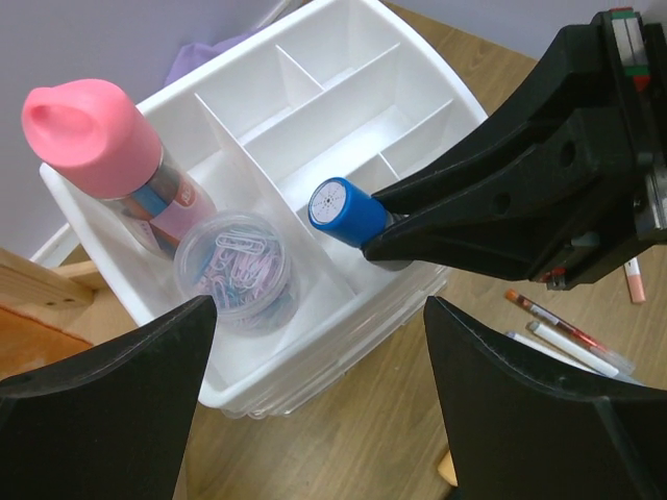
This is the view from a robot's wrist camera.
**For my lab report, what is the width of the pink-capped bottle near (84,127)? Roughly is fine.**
40 millimetres

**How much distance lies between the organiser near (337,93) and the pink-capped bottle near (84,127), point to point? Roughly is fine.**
153 millimetres

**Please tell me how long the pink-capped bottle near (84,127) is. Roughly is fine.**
95 millimetres

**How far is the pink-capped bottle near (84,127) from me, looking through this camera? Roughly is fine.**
155 millimetres

